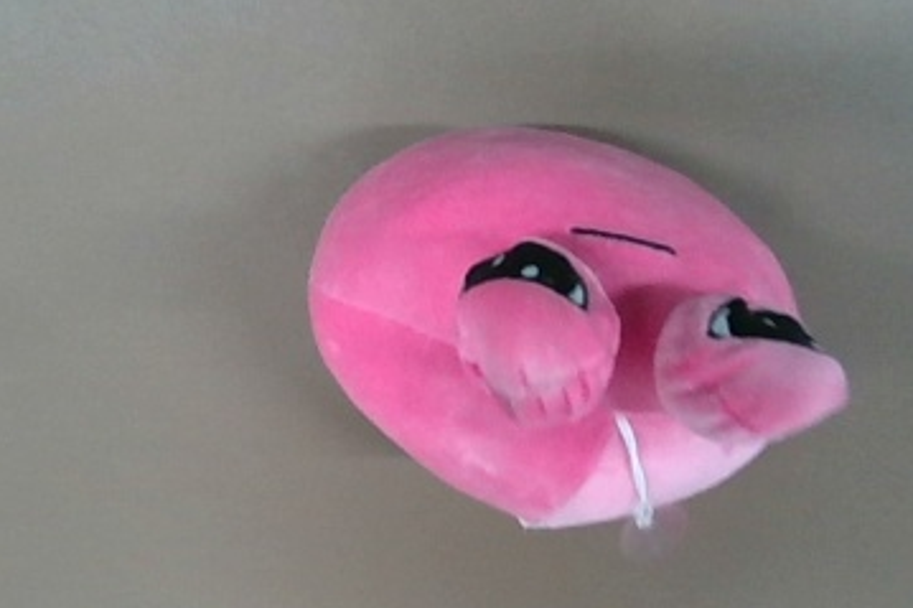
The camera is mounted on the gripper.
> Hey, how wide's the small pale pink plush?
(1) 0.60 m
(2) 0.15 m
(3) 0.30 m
(2) 0.15 m
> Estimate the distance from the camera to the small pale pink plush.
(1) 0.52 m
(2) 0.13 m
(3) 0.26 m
(3) 0.26 m
